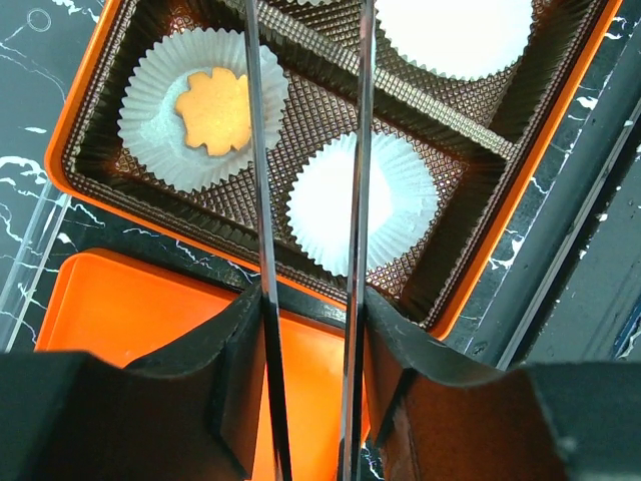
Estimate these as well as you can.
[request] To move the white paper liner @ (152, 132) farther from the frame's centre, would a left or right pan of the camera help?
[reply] right
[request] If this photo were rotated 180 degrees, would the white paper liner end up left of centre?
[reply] no
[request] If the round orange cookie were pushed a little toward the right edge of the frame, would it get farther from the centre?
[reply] no
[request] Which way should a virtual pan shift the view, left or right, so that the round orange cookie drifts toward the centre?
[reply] left
